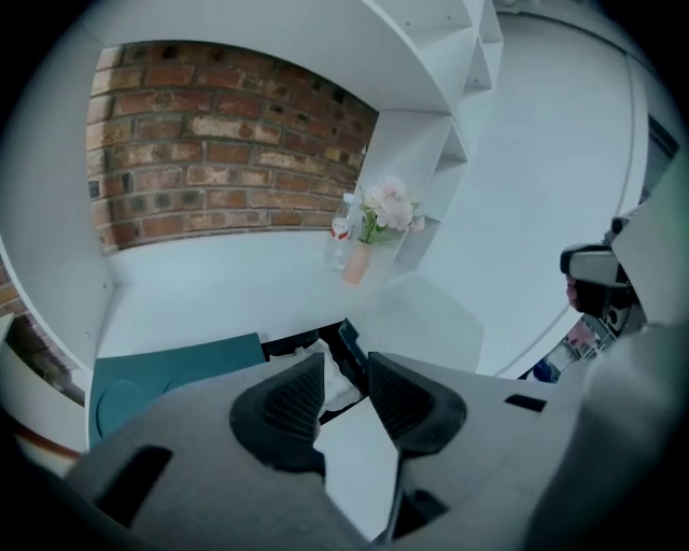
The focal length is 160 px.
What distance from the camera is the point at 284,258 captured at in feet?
1.476

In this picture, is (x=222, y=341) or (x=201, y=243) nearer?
(x=222, y=341)

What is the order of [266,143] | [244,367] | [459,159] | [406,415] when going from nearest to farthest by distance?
[406,415]
[244,367]
[266,143]
[459,159]

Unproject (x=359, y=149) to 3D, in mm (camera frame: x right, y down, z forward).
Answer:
(49, -452, 499)

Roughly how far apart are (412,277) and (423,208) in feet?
0.937

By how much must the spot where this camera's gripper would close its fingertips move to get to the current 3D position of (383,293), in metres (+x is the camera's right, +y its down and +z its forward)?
(0.110, 0.003, 0.380)

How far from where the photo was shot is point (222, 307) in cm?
27.8

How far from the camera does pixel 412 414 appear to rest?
0.210ft

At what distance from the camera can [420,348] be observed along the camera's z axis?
364mm

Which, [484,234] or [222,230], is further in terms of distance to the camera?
[484,234]

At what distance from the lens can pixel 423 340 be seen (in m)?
0.385

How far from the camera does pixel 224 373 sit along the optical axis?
139 mm

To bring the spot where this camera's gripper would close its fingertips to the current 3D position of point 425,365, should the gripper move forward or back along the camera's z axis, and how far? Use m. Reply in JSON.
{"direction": "back", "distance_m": 0.027}

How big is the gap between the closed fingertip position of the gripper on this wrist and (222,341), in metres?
0.175

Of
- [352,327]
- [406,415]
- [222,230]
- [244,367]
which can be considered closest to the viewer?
[406,415]

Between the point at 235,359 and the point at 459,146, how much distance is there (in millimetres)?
718

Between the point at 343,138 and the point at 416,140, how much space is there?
242 millimetres

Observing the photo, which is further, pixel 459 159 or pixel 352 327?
pixel 459 159

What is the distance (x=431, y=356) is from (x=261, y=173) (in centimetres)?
64.6

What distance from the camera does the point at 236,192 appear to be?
0.356m

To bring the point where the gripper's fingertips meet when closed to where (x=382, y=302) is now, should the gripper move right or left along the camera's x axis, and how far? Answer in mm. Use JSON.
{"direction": "right", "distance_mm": 99}

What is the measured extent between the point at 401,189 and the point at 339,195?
1.074ft

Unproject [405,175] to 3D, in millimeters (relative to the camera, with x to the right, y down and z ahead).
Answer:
(154, -255, 369)

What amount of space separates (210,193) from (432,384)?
1.710 feet

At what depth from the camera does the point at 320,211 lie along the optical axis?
0.570 m

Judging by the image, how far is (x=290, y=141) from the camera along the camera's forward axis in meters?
0.358

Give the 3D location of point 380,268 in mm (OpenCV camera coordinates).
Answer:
(106, -19, 485)
